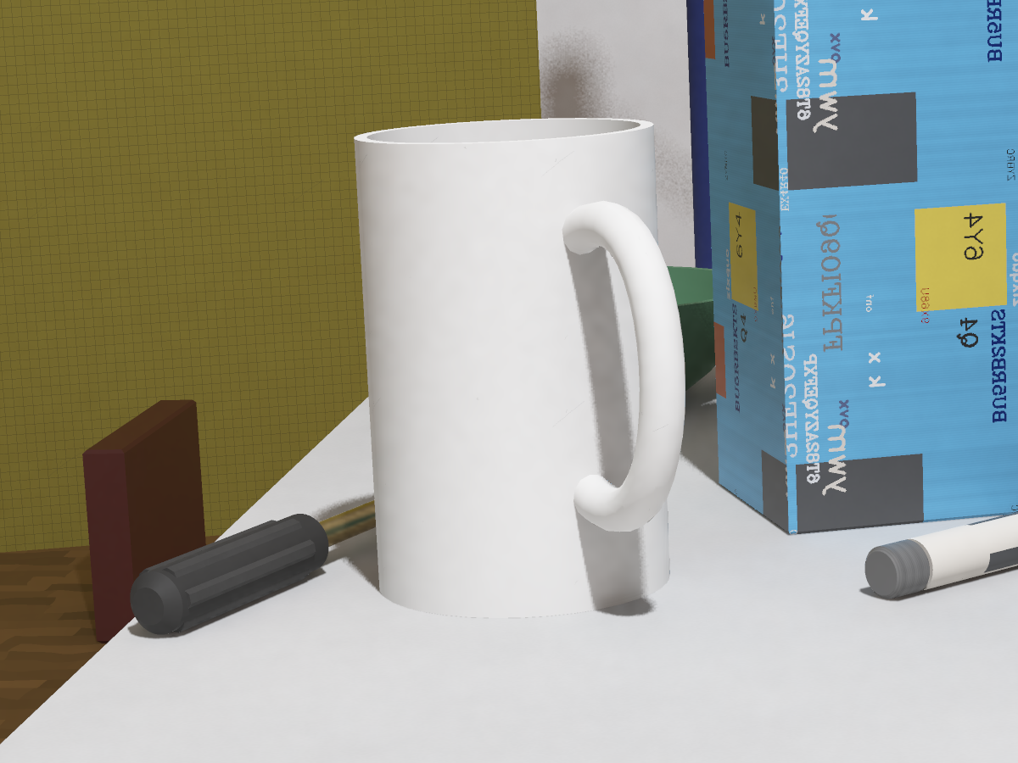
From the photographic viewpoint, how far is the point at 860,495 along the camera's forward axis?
2.113 feet

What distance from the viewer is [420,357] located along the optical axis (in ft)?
1.881

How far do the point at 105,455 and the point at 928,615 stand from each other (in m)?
2.419

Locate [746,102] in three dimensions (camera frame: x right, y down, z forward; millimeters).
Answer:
(60, -71, 649)

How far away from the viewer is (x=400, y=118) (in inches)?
134.92

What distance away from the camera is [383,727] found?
0.500m

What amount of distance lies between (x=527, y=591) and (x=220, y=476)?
2.923m

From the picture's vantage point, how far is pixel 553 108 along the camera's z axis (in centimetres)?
142.4

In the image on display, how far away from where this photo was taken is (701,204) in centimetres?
97.8

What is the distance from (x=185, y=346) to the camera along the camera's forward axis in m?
3.433

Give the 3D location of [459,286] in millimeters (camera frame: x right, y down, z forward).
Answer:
(-11, -21, 565)

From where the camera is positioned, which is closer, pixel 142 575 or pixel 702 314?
pixel 142 575

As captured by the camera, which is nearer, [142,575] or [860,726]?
[860,726]

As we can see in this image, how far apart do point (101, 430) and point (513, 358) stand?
2922 mm

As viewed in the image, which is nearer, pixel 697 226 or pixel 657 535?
pixel 657 535

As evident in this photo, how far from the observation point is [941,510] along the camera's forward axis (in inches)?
25.55

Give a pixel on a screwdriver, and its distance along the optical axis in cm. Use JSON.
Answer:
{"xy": [239, 569], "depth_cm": 58.9}

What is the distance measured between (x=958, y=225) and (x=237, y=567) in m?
0.200
